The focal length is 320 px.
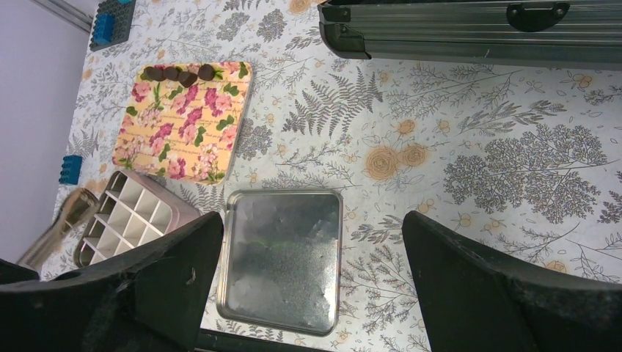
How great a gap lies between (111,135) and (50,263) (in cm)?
29.9

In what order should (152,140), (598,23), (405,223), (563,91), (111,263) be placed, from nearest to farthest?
1. (111,263)
2. (405,223)
3. (598,23)
4. (563,91)
5. (152,140)

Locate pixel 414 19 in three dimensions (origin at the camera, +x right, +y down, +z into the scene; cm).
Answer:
(7.7, -12.3, 24.2)

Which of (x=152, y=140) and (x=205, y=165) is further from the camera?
(x=152, y=140)

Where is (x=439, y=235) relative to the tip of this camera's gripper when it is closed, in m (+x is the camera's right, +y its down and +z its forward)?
(0.043, 0.001, -0.042)

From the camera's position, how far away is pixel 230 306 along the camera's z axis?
0.460 meters

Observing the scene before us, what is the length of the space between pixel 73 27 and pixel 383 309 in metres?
0.990

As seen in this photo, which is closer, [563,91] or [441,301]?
[441,301]

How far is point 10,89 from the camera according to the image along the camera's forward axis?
0.684m

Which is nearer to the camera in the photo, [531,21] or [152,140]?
[531,21]

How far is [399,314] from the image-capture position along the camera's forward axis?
1.199 feet

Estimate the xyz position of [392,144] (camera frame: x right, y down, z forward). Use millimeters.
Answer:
(101, -46, 410)

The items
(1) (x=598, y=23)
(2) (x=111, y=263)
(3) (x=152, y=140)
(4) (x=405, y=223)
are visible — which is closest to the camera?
(2) (x=111, y=263)

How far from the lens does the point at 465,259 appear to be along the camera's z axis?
0.088 metres

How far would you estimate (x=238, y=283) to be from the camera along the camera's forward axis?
463mm

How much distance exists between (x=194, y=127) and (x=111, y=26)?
410 mm

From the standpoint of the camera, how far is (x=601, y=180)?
313mm

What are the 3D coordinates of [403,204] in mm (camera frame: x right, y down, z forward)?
(109, 30, 389)

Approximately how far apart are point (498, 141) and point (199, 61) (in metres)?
0.523

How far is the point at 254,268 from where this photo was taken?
45.7 cm

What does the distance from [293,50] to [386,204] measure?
11.47 inches

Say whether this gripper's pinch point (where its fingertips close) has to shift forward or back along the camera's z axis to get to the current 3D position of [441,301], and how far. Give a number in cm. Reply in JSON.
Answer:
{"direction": "back", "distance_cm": 4.4}

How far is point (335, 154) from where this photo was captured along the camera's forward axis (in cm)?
44.1

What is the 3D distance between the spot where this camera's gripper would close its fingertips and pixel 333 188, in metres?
0.283

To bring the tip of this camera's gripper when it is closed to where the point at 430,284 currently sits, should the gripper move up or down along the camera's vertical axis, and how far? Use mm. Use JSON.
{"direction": "down", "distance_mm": 19}

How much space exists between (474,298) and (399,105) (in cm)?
36.4

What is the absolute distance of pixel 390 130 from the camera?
1.360 ft
